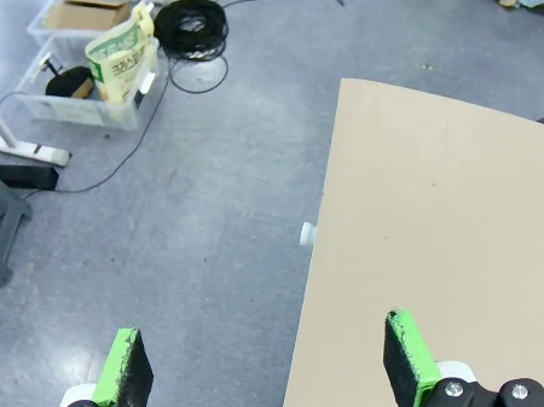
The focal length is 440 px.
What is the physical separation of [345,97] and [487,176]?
211mm

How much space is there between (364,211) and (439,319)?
0.14 meters

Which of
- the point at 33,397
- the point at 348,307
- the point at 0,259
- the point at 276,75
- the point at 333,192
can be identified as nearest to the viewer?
the point at 348,307

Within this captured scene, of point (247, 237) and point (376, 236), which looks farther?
point (247, 237)

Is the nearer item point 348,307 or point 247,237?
point 348,307

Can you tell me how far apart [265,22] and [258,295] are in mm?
1278

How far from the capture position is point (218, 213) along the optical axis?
1.50m

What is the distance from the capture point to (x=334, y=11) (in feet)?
6.48

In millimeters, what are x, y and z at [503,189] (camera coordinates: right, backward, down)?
(291, -499, -19)

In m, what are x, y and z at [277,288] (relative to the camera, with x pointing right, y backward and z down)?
(0.017, -1.381, 0.270)

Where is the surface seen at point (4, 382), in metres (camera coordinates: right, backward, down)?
(-0.944, -1.246, 0.619)

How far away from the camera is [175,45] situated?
1848mm

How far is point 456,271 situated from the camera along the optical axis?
452mm

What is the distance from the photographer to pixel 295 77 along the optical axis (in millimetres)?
1775

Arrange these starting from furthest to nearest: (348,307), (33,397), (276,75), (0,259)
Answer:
(276,75) → (0,259) → (33,397) → (348,307)

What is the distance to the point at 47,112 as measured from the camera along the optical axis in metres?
1.67

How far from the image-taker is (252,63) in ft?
5.96

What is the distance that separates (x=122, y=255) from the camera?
1.45 m

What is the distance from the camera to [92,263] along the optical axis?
143.4cm

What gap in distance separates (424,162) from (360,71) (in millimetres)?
1392

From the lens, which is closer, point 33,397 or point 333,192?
point 333,192

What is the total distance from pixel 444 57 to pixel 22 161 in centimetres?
191.8

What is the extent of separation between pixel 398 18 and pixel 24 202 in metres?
1.86
